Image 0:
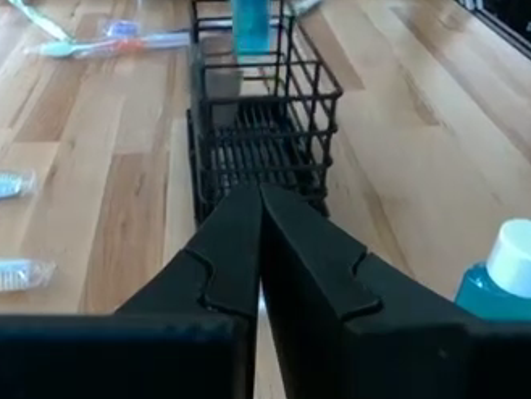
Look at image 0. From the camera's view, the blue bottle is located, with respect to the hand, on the right.
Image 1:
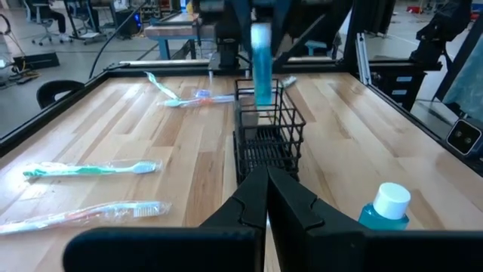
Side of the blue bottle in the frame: right.
